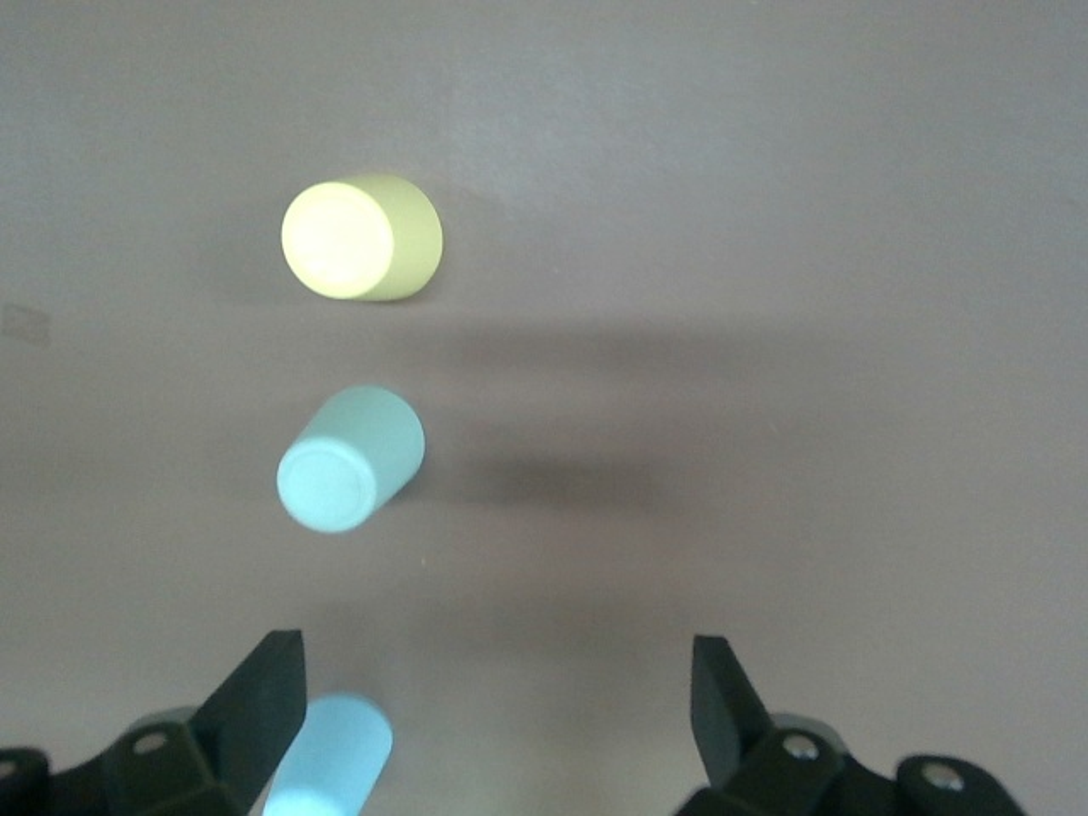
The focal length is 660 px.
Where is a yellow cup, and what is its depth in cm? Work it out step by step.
Position in the image: (361, 233)
Edges: (362, 175), (362, 298)
Span in the image = 298 - 175 = 123 px
Physical span ~ 6.2 cm
Distance = focal length * physical span / span in the image = 660 * 6.2 / 123 = 33.3 cm
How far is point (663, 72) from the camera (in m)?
0.369
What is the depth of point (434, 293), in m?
0.409
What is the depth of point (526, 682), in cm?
48.1
